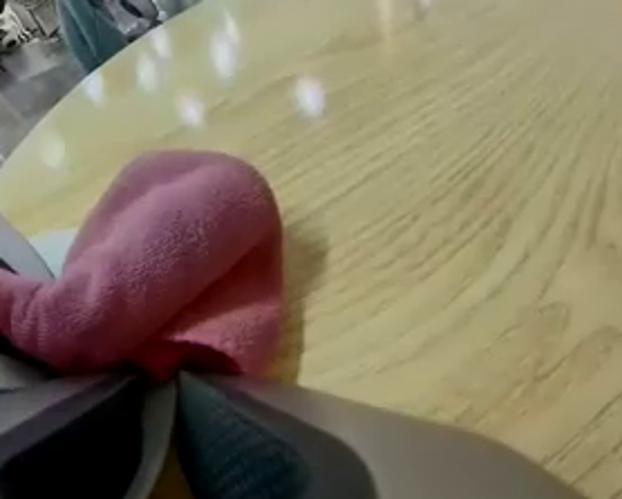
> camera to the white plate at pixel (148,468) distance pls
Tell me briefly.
I'd estimate 9.0 centimeters.
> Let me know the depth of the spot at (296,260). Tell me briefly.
That's 13.9 centimeters.
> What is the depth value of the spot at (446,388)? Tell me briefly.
That's 11.2 centimeters.
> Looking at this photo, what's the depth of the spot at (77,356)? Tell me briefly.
7.6 centimeters or so.
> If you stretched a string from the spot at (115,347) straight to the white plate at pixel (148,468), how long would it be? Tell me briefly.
Around 4.1 centimeters.
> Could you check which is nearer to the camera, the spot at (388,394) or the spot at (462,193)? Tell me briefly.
The spot at (388,394) is closer to the camera.
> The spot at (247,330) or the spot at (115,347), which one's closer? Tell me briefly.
The spot at (115,347) is closer to the camera.
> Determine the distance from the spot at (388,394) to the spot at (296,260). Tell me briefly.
The distance is about 5.8 centimeters.
